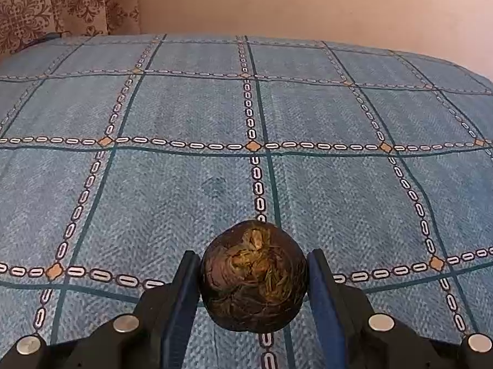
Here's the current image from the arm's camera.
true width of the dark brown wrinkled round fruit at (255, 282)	36 millimeters
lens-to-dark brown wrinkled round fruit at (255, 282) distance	104 millimeters
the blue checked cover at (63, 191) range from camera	221 millimeters
